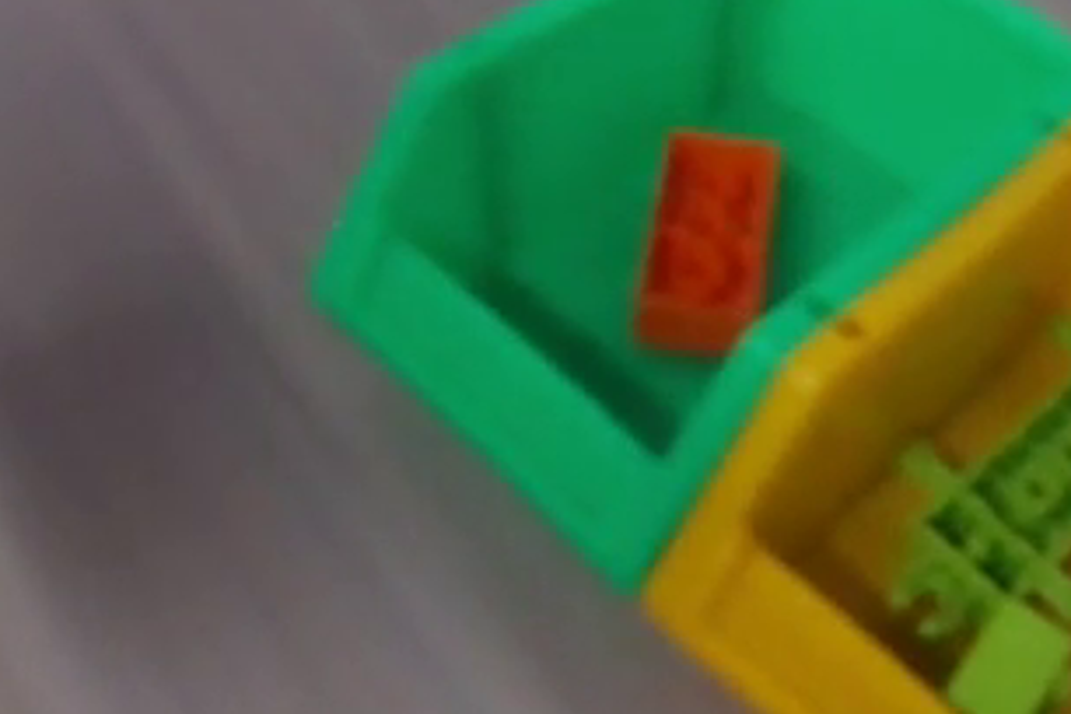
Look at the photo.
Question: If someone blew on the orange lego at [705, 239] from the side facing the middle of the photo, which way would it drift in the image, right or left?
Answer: Right

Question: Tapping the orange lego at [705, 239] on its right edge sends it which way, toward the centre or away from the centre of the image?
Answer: Toward the centre

